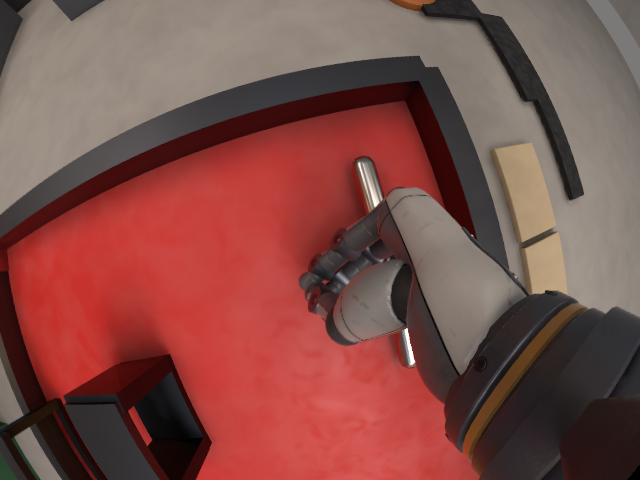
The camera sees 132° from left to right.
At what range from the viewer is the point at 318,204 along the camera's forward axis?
24.5cm

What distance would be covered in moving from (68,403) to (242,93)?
29.7 cm

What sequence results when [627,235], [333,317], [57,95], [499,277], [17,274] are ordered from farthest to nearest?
[627,235], [57,95], [17,274], [333,317], [499,277]

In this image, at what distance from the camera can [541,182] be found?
3.477ft

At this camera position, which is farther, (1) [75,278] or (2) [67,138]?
(2) [67,138]

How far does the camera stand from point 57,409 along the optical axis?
0.200 metres

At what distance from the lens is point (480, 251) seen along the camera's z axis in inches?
3.39

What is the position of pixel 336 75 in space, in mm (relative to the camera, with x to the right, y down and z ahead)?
(14, -142, 211)

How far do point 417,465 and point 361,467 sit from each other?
0.071 metres

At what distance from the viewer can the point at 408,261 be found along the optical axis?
0.099 meters

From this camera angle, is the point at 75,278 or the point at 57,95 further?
the point at 57,95

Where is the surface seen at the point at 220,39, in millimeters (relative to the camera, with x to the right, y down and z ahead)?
(-482, -971, 1039)

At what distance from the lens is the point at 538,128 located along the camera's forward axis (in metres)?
1.133

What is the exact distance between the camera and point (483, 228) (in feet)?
0.698

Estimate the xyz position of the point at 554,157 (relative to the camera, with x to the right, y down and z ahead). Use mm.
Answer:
(1336, -470, 1133)

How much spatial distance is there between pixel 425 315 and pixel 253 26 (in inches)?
58.70

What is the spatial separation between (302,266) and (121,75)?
1539mm

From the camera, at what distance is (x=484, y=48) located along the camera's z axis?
1137 millimetres

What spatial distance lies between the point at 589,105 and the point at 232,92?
2.504 metres

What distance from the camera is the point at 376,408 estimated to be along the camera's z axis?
23.9cm

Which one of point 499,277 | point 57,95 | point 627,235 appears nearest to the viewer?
point 499,277

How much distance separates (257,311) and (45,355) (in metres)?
0.320
